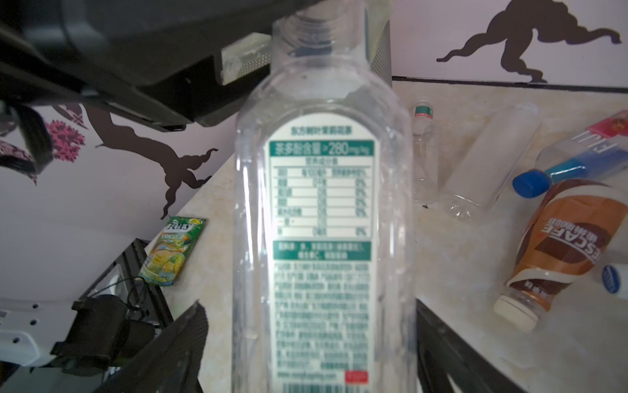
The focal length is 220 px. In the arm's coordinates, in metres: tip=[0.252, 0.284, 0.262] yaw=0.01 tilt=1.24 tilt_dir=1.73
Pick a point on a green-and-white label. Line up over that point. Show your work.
Green-and-white label: at (321, 150)
Spot straight below the gripper: (302, 312)
Gap right in the picture ≈ 0.029 m
Gap up in the picture ≈ 0.028 m
Picture right, in the arm's axes = (cos(yaw), sin(yaw)) = (cos(0.01), sin(0.01)) = (1.000, 0.010)
Picture up, in the arm's axes = (-sin(yaw), cos(yaw)) = (-0.010, 1.000)
Move = gap right × picture right + gap up × picture up = 0.029 × (1.000, 0.010) + 0.028 × (-0.010, 1.000) = (0.029, 0.028) m
Goal = tip + move = (0.252, 0.284) + (0.029, 0.028) = (0.281, 0.312) m
Length of the move = √(0.029² + 0.028²) = 0.040 m
Lined up before moving (within 0.02 m)? 0.040 ≥ 0.02, so no
